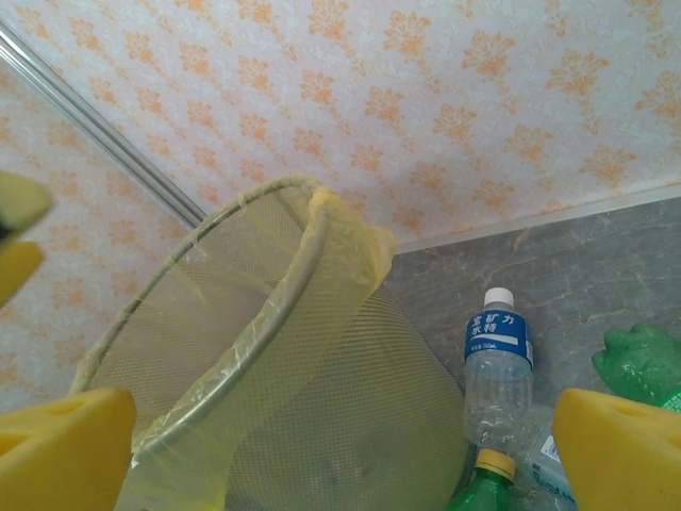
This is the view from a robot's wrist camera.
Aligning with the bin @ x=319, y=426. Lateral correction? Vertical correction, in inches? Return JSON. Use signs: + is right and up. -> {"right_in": -0.6, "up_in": -5.7}
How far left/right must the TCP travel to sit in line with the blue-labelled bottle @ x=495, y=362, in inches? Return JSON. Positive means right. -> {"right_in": 5.6}
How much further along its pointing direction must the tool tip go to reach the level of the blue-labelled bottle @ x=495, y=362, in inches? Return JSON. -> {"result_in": 9.4}
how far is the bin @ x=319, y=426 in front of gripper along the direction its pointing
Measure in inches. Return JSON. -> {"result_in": 4.8}
